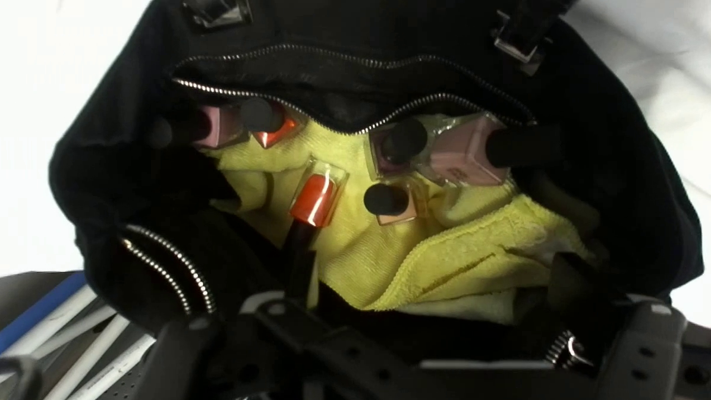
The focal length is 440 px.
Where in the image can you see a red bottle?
(274, 133)

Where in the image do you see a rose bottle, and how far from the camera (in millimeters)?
(219, 126), 247 millimeters

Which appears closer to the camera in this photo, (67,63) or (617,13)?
(617,13)

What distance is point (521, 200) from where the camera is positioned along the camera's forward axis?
20.3cm

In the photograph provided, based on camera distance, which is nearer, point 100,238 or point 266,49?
point 100,238

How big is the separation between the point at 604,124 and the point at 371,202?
0.124 metres

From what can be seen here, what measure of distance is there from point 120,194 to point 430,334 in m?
0.184

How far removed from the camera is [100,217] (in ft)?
0.573

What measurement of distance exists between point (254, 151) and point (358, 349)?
8.26 inches

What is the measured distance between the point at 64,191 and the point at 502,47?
0.183 metres

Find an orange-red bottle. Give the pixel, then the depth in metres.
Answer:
[315, 199], 0.289 metres

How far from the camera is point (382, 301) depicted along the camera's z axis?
266 millimetres

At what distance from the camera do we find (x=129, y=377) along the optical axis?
0.850 meters

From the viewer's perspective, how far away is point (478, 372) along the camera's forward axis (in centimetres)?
9.4

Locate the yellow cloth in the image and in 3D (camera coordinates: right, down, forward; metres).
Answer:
(356, 257), at (0.001, 0.038, 0.291)

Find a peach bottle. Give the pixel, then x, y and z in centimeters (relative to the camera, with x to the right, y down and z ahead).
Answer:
(400, 211), at (2.6, 0.7, 25.4)

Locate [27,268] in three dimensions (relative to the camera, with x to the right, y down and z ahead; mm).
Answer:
(-390, 82, 517)

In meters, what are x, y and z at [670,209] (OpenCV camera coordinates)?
(0.112, 0.003, 0.156)

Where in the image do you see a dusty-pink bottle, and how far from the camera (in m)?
(469,150), 0.199 m

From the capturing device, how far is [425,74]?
214 mm

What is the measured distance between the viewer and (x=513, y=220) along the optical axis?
0.205 m

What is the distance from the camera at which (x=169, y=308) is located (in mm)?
189

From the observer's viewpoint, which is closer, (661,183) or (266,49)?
(661,183)
